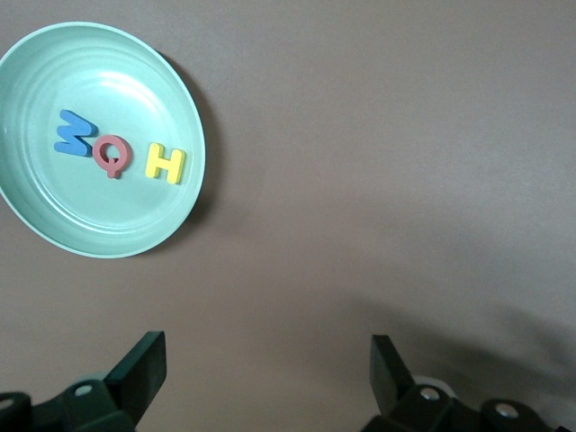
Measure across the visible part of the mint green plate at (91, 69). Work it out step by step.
Real size: about 19.7 cm
Edge pixels: (102, 25), (102, 256)
Size in the image = 256 - 25 = 231 px
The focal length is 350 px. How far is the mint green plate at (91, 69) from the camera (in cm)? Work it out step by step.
Depth = focal length * real size / size in the image = 350 * 19.7 / 231 = 29.8 cm
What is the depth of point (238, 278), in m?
0.350
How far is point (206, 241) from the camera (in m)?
0.342
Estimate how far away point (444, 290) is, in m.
0.340
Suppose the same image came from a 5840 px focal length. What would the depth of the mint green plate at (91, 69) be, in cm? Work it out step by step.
Depth = focal length * real size / size in the image = 5840 * 19.7 / 231 = 498.0 cm
